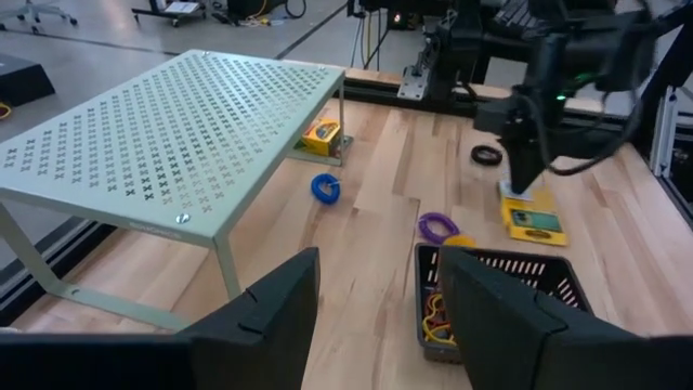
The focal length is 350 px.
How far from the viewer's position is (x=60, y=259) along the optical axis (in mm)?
374

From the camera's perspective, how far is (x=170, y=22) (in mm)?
4130

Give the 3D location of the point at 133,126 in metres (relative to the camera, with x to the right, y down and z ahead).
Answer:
(-0.206, -0.069, 0.332)

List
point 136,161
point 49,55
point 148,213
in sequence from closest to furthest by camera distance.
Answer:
point 148,213, point 136,161, point 49,55

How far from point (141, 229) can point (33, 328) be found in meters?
0.21

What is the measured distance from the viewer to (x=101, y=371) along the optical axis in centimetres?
3.5

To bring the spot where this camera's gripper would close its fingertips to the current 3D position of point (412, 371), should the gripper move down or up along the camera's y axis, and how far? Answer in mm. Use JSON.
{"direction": "down", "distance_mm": 137}

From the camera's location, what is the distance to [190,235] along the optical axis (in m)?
0.23

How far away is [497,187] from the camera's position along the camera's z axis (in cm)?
53.1

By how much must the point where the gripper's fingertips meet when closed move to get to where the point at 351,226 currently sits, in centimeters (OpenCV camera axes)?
(-0.8, 1.8, 34.8)

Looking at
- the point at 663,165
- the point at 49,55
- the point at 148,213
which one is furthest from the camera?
the point at 49,55

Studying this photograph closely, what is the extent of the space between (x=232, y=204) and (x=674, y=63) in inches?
28.63

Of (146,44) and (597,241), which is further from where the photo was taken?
(146,44)

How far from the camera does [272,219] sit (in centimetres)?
46.4

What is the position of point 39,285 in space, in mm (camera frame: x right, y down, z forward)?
(-319, 90, 357)

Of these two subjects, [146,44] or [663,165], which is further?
[146,44]

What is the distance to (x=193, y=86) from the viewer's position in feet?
1.34

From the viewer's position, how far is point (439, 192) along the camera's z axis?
1.696 ft

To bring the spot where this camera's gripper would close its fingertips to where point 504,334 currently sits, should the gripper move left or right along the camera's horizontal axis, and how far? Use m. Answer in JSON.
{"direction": "right", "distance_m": 0.021}

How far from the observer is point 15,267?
364 millimetres

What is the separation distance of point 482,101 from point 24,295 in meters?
0.77

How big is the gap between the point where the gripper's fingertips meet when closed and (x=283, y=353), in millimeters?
50

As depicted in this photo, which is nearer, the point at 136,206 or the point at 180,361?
the point at 180,361

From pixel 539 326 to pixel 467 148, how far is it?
23.15 inches

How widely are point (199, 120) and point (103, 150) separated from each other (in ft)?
0.28

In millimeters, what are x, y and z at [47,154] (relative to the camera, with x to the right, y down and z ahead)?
(-253, -37, 290)

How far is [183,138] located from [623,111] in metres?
0.82
